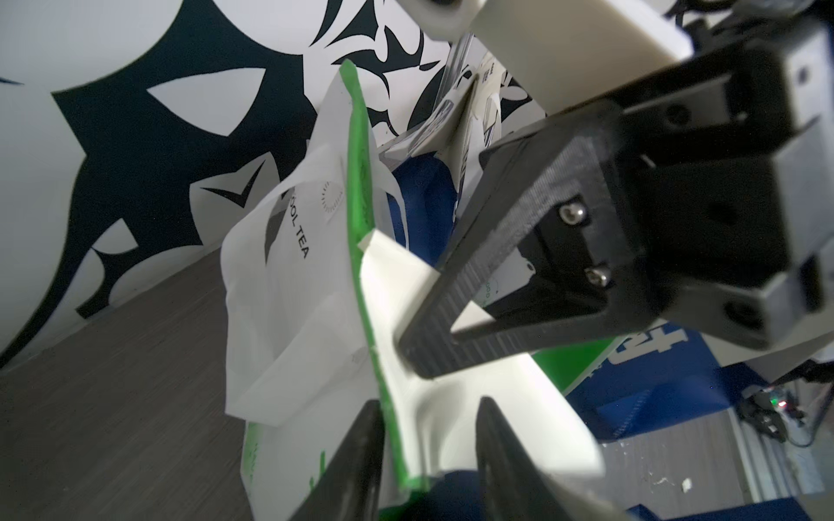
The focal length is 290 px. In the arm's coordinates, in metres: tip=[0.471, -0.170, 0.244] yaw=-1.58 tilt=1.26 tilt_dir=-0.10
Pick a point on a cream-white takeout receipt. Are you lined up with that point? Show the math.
Cream-white takeout receipt: at (456, 401)
Going straight down, the gripper lands at: (425, 415)
Offset right in the picture ≈ 0.009 m
Offset up in the picture ≈ 0.002 m
Picture right, in the arm's axes = (cos(yaw), sin(yaw)) = (cos(-1.58), sin(-1.58)) = (-0.009, -1.000)
Picture up, in the arm's axes = (-sin(yaw), cos(yaw)) = (1.000, -0.009)
Move = offset right * picture right + offset up * picture up = 0.009 * (-0.009, -1.000) + 0.002 * (1.000, -0.009) = (0.002, -0.009) m
Goal = tip + move = (0.471, -0.170) + (0.002, -0.009) = (0.473, -0.179) m
Distance to move = sqrt(0.002^2 + (-0.009)^2) = 0.009 m
Lined up (within 0.02 m)? 0.009 < 0.02, so yes
